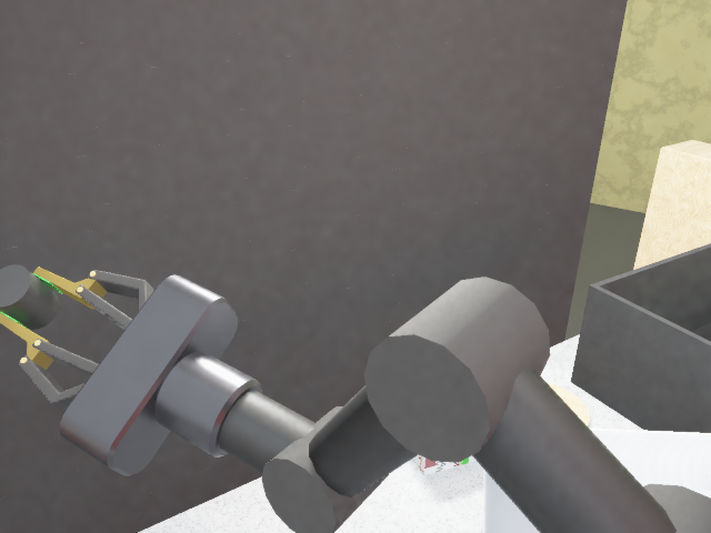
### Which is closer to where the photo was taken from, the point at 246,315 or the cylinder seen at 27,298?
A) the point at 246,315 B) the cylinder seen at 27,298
B

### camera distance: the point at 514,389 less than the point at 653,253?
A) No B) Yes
B

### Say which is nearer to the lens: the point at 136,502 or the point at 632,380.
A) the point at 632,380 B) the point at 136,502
A

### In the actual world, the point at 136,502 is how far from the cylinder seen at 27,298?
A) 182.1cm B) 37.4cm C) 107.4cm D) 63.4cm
B

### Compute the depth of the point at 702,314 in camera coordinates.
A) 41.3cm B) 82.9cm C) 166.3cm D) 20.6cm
B

